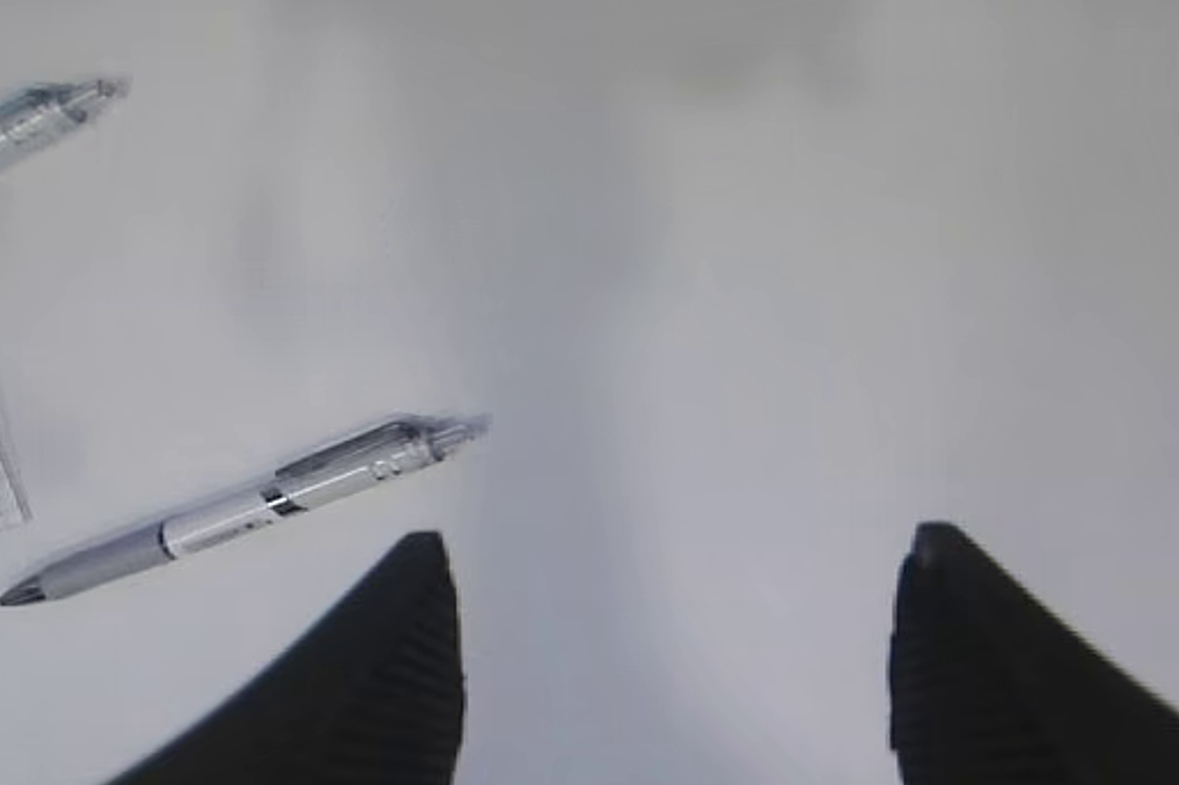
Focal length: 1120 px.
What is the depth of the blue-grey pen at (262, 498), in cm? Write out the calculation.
Actual size ~ 15.1 cm
Endpoints: (1, 596), (474, 420)
Size in pixels = sqrt((474 - 1)**2 + (596 - 420)**2) = 505 px
Distance from the camera = focal length * actual size / size in pixels = 1120 * 15.1 / 505 = 33.5 cm
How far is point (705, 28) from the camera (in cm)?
33.5
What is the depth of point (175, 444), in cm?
34.4
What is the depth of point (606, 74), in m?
0.336
